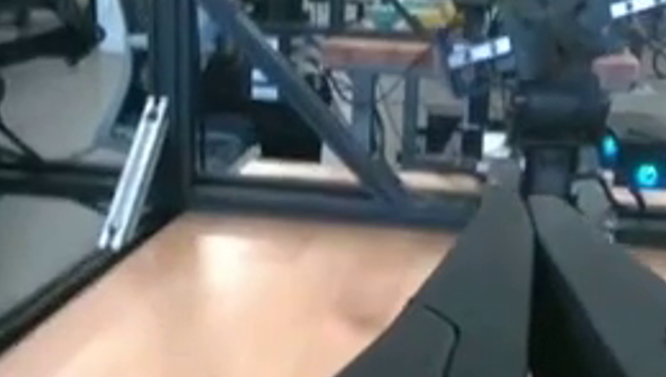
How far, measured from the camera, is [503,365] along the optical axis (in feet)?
0.204

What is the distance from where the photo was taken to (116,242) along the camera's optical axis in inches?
28.83

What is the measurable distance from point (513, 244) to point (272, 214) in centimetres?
74.4

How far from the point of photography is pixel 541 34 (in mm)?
573

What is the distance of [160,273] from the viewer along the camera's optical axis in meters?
0.692

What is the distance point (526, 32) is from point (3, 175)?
0.558 metres

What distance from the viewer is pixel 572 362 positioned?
0.252ft

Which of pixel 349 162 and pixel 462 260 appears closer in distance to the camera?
pixel 462 260

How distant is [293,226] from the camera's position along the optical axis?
797 millimetres

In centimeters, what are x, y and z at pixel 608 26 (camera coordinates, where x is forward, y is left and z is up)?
(56.6, -19.8, 11.5)

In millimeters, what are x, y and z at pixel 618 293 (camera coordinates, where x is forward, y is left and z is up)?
(74, -26, -10)

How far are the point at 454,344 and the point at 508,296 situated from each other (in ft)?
0.036

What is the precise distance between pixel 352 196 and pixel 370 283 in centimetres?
16.4

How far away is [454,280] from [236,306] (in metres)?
0.564

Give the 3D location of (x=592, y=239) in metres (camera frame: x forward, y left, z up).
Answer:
(0.087, -0.028, -0.006)

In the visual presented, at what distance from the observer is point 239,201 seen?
32.56 inches

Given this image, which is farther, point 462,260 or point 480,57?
point 480,57

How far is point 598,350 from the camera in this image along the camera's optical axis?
0.068 m

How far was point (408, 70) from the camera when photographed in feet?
6.243

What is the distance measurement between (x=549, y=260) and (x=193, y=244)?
688 millimetres
